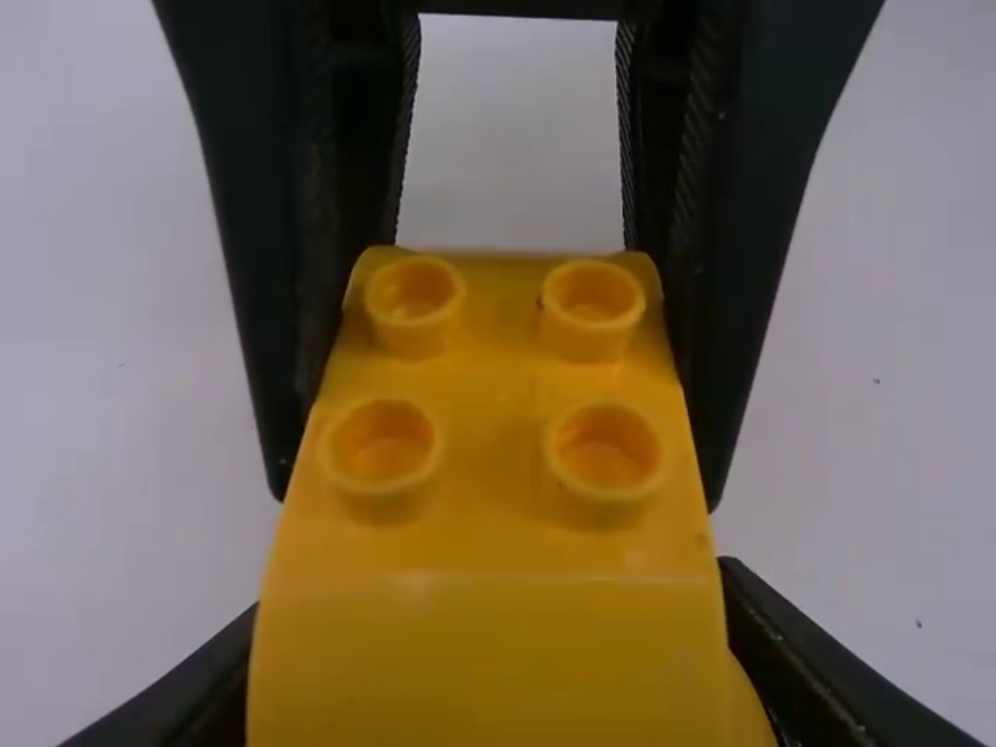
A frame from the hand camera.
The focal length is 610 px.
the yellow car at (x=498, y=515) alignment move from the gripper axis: 0.1 centimeters to the left; 4.2 centimeters up.
